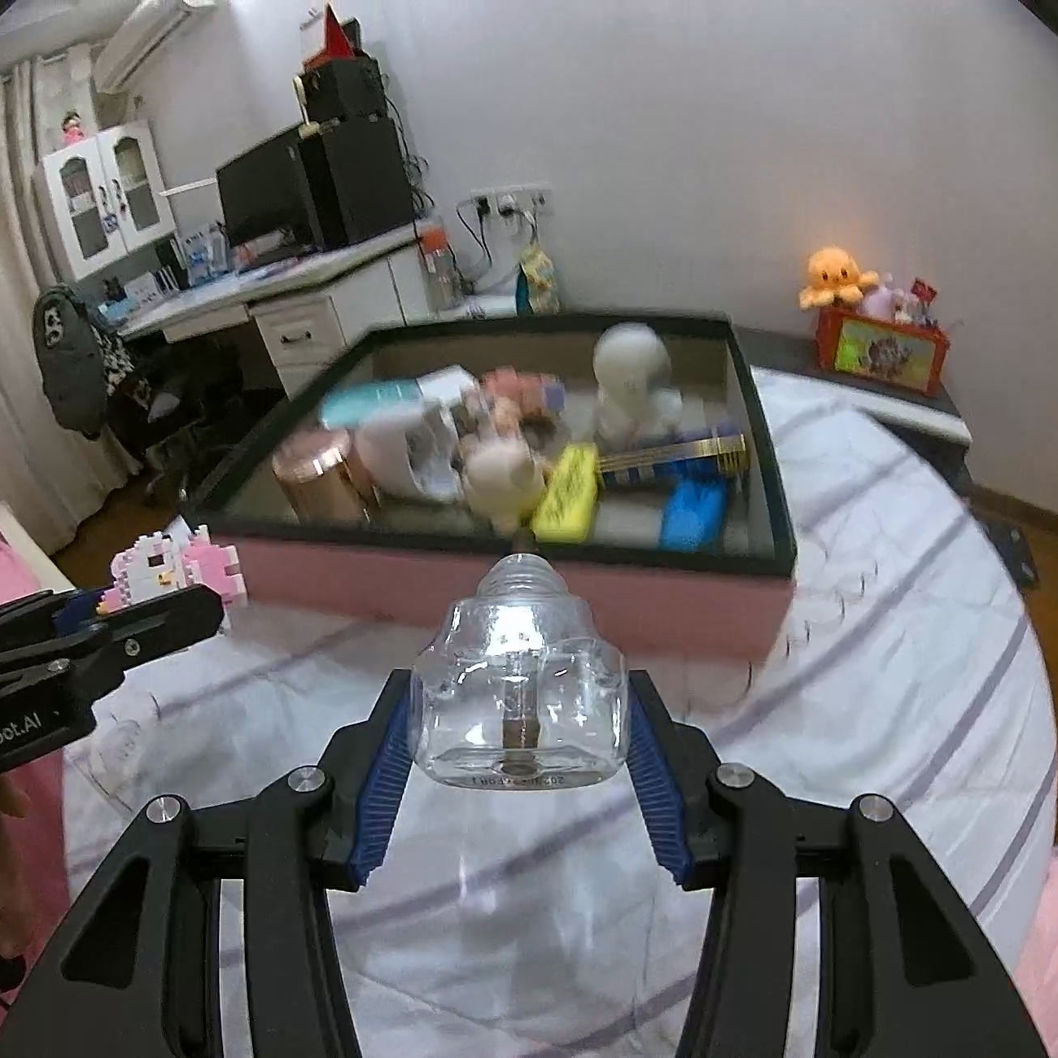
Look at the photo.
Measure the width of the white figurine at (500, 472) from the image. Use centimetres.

4.0 cm

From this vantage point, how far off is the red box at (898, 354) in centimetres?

83.5 cm

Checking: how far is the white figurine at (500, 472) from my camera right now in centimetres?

22.9 cm

